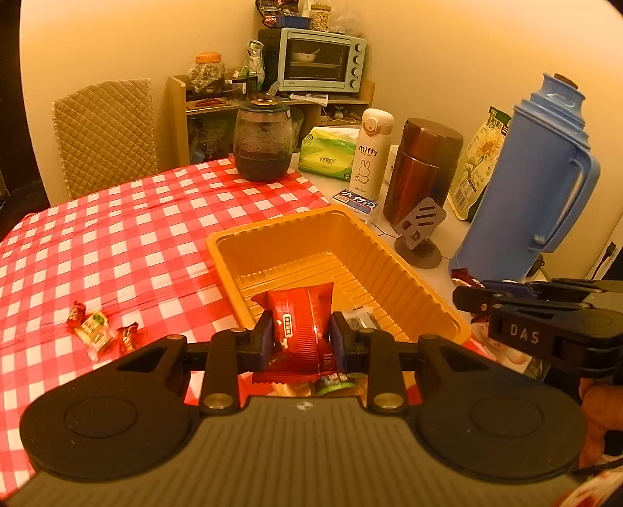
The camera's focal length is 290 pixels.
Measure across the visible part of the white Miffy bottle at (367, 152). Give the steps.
Actual size ~ 6.5 cm
Opposite edges: (355, 150), (388, 157)
Apparent size = sqrt((388 - 355)**2 + (157 - 150)**2) = 34 px
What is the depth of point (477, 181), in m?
0.542
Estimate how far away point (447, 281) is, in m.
0.431
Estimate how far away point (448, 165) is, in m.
0.440
